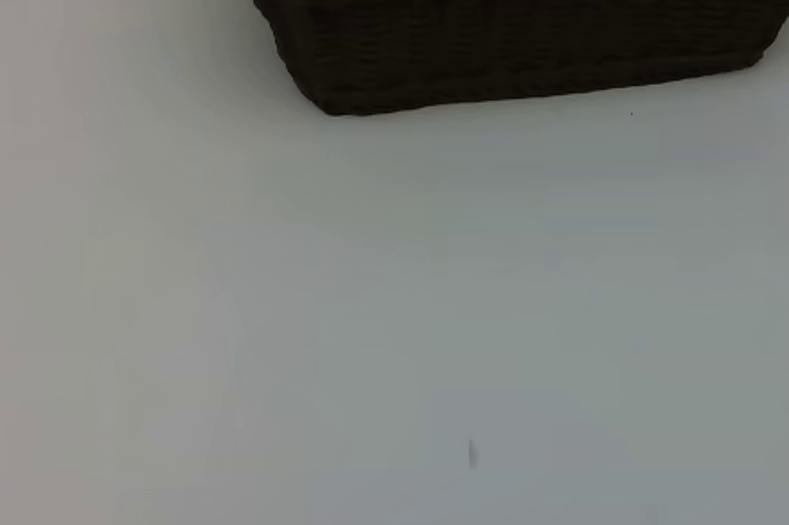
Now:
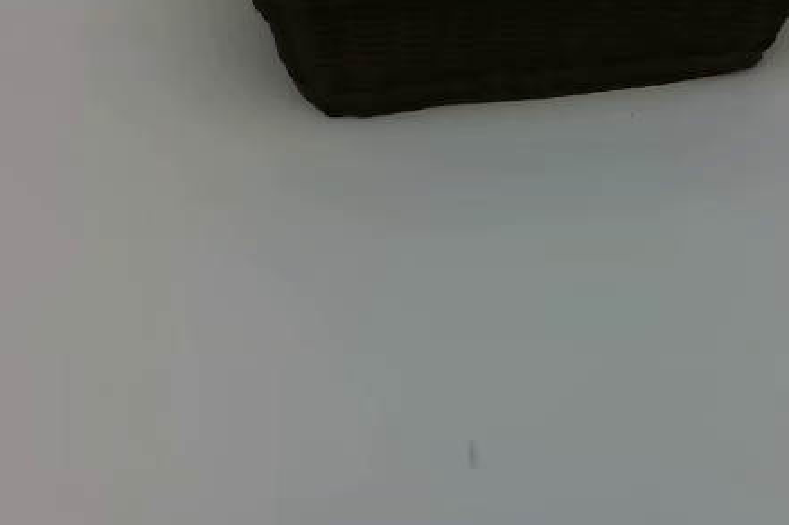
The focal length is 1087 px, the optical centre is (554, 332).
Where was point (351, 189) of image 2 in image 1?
[351, 188]
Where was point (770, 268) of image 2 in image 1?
[770, 267]
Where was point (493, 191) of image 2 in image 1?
[493, 190]
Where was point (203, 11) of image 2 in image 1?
[203, 9]
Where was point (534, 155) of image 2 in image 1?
[534, 154]
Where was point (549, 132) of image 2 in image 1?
[549, 130]
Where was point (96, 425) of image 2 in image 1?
[95, 424]
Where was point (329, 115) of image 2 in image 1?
[329, 114]
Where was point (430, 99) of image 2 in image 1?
[430, 98]
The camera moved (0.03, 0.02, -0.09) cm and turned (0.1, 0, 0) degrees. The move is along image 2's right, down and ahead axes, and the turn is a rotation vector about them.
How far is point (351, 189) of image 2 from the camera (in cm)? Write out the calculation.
In image 1: (351, 188)
Lens distortion: small
With the camera's turn undone = (351, 188) rotated by (-0.1, 0, 0) degrees = (351, 190)
Parallax in y = 190 - 189 = 1 px, too small to triangulate
Depth ~ 51.1 cm
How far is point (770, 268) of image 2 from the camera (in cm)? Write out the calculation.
In image 1: (770, 267)
Lens distortion: small
With the camera's turn undone = (770, 267) rotated by (-0.1, 0, 0) degrees = (770, 269)
Parallax in y = 269 - 268 = 1 px, too small to triangulate
Depth ~ 49.9 cm
